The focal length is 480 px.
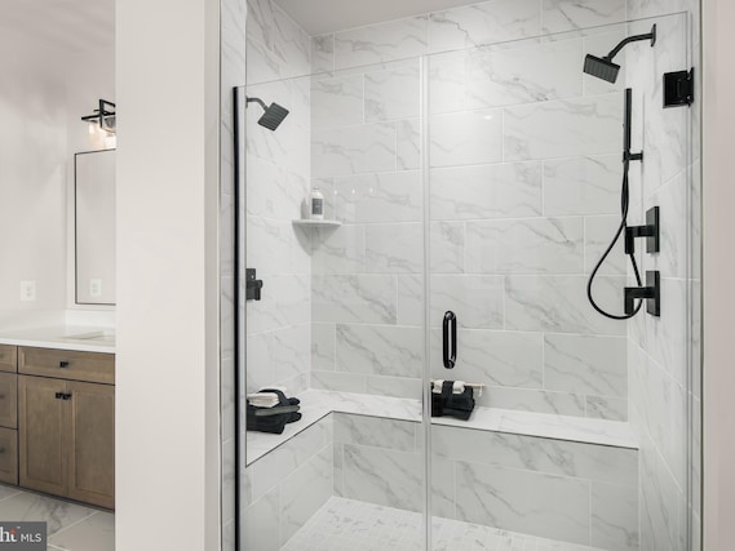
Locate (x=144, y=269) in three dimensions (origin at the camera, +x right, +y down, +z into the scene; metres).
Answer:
(-0.78, -0.02, 1.68)

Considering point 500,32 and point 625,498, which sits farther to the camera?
point 500,32

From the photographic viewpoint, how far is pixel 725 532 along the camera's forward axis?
1096 mm

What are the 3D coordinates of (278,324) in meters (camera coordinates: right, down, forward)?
(-0.32, 0.18, 1.74)

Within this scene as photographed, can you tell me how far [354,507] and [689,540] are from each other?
964mm

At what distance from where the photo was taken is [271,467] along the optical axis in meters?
1.73

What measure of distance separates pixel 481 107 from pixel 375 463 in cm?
121

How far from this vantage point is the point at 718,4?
109 cm

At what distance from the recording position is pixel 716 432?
3.65ft

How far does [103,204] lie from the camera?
3.14 meters

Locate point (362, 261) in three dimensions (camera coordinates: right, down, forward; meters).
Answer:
(-0.02, -0.05, 1.64)

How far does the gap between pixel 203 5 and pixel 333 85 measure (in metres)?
0.49

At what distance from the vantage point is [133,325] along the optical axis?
5.58ft

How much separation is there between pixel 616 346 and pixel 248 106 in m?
1.48

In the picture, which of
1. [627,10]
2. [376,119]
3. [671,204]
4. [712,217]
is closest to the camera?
[712,217]

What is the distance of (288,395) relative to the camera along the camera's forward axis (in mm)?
1732

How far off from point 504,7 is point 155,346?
94.7 inches

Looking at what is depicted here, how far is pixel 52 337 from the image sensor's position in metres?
2.72

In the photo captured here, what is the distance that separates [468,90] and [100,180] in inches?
104

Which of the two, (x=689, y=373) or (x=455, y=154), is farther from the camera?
(x=455, y=154)

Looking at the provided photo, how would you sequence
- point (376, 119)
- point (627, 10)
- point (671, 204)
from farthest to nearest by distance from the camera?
1. point (627, 10)
2. point (376, 119)
3. point (671, 204)

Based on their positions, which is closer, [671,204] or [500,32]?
[671,204]

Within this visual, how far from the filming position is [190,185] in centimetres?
161
